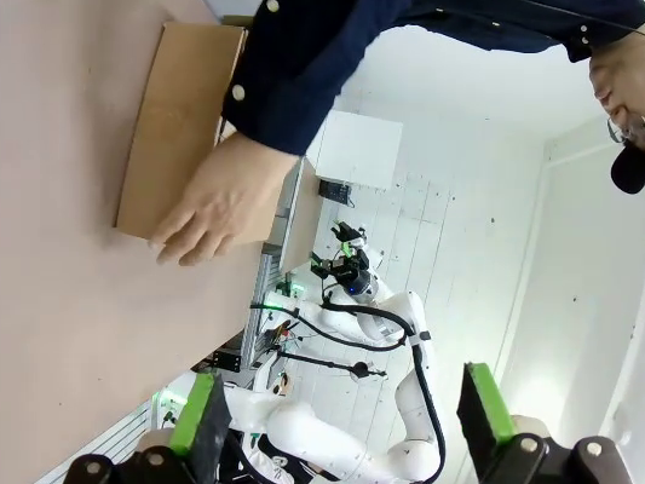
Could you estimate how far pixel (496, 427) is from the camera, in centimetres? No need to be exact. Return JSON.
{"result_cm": 10}
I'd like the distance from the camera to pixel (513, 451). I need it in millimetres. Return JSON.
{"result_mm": 90}
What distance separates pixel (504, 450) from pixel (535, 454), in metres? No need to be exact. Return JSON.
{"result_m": 0.01}
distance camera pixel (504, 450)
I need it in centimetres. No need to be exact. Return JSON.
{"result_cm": 9}
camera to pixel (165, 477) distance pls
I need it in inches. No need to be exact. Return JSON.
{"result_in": 3}
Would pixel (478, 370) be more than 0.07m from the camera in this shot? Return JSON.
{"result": true}
